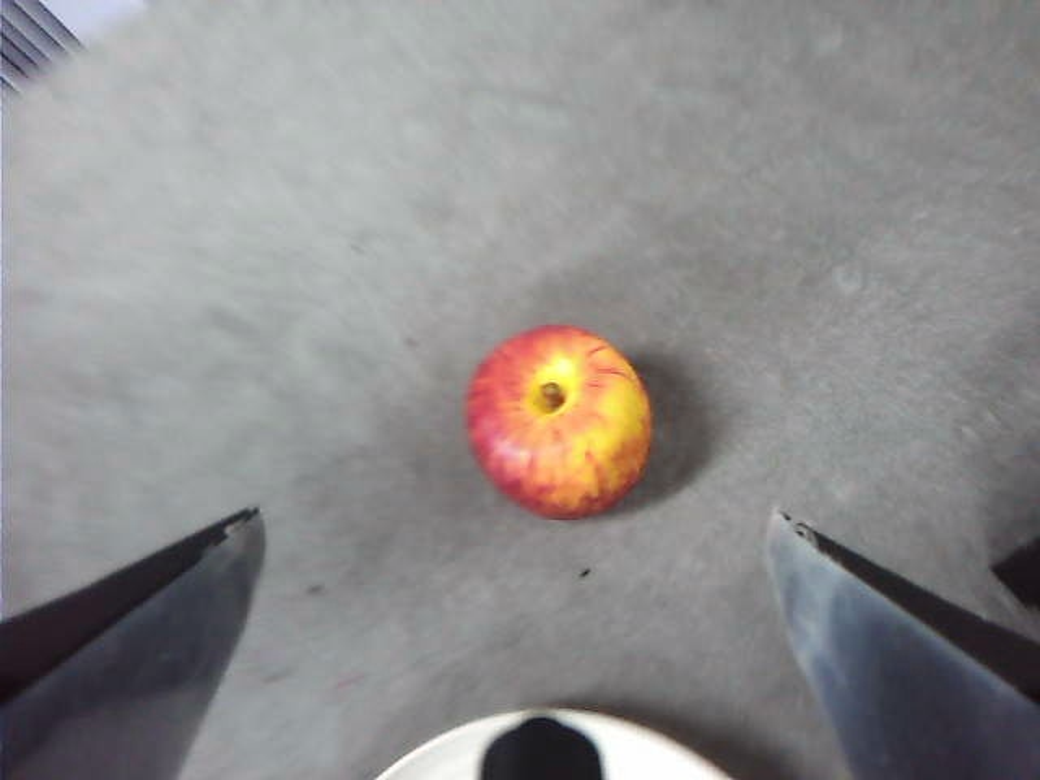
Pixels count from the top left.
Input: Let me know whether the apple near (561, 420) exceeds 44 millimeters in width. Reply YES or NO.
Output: YES
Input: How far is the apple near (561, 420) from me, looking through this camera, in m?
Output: 0.257 meters
